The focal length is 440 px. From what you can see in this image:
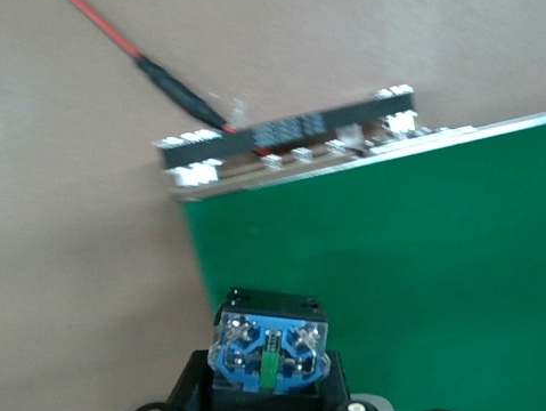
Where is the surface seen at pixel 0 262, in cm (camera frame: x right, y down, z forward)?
(-16.1, 3.3, 26.7)

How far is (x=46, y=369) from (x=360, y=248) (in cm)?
21.6

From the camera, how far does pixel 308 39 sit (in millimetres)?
245

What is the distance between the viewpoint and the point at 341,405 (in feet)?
0.379

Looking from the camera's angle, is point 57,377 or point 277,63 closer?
point 277,63

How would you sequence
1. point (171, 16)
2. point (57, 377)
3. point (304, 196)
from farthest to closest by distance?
point (57, 377), point (171, 16), point (304, 196)

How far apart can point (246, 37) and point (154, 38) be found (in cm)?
5.0

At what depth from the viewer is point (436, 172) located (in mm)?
191

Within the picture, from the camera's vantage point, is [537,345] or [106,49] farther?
[106,49]

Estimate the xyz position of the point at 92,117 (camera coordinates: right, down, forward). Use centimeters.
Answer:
(-10.1, -4.9, 25.2)

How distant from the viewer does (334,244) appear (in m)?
0.197

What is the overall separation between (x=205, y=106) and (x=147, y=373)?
17.0 centimetres

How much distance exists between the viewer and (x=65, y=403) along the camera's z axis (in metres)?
0.285

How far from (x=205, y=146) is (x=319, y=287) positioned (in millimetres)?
81

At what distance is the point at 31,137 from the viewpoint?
0.254m

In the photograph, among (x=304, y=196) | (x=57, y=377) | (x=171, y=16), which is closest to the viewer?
(x=304, y=196)

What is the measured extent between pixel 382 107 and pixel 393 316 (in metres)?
0.100

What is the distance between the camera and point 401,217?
0.638 ft

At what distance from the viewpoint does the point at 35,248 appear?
0.872 ft

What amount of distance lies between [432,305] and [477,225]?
0.042m

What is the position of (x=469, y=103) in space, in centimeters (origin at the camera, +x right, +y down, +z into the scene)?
(11.5, -6.0, 25.3)

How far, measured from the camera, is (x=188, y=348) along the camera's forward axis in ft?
0.917

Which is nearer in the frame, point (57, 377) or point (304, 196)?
point (304, 196)
